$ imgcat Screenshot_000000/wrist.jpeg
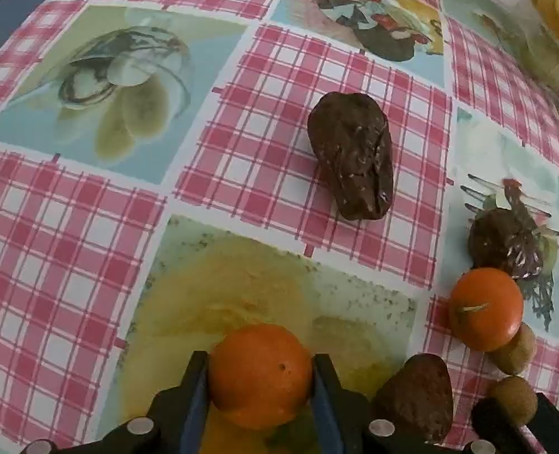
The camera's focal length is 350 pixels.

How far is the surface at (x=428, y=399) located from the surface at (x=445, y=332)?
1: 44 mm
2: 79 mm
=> 1: 44 mm
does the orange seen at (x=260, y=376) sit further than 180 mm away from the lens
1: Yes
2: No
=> 2: No
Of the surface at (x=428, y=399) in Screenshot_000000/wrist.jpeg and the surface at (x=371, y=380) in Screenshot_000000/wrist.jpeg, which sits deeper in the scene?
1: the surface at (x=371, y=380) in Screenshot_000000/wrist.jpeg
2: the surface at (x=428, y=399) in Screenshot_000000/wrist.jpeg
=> 1: the surface at (x=371, y=380) in Screenshot_000000/wrist.jpeg
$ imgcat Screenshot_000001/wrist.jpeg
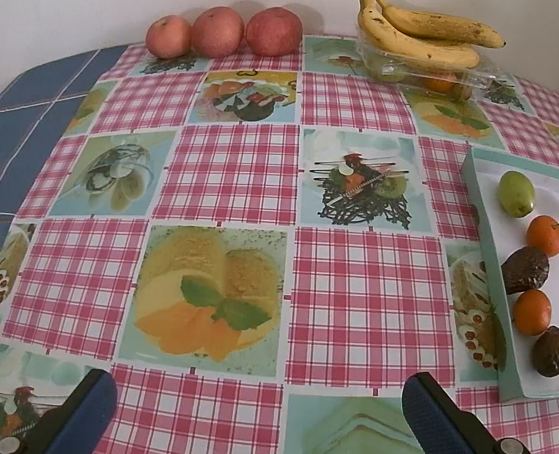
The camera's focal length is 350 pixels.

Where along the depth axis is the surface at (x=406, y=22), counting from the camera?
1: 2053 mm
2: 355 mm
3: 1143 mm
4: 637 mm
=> 2: 355 mm
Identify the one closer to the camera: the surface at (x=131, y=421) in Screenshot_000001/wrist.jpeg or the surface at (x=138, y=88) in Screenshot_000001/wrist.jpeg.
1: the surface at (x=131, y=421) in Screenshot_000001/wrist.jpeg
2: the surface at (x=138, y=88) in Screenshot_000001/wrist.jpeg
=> 1: the surface at (x=131, y=421) in Screenshot_000001/wrist.jpeg
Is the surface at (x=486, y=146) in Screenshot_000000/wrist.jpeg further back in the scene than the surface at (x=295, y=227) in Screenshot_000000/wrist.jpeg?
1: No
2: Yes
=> 2: Yes
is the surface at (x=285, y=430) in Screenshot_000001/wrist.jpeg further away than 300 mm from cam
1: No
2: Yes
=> 1: No
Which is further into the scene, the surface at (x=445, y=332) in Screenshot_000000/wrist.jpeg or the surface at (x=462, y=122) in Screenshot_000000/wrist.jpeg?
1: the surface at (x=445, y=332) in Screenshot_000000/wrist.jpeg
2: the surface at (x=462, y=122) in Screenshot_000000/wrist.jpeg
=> 2: the surface at (x=462, y=122) in Screenshot_000000/wrist.jpeg
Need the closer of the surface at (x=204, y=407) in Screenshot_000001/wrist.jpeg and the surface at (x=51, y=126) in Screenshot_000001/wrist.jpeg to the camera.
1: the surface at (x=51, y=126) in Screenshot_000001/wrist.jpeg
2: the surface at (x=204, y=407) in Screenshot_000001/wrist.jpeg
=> 2: the surface at (x=204, y=407) in Screenshot_000001/wrist.jpeg
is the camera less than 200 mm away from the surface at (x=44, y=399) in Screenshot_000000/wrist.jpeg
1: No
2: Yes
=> 2: Yes
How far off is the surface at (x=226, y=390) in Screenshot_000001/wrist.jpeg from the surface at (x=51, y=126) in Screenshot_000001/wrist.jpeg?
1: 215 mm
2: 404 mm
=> 2: 404 mm
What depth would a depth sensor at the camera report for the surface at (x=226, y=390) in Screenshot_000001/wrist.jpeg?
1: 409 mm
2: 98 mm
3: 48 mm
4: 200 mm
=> 4: 200 mm
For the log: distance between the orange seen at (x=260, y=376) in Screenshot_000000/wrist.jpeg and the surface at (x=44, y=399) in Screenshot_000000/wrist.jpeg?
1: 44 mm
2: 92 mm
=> 2: 92 mm
